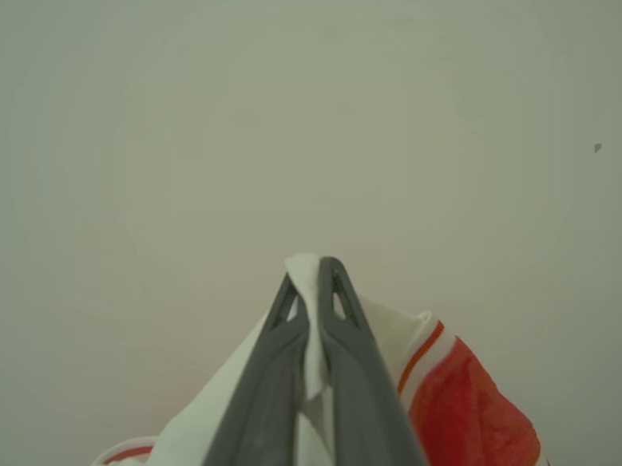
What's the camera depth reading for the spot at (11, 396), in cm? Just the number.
39.2
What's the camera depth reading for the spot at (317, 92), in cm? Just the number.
31.6
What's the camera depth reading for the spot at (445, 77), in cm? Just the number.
30.1
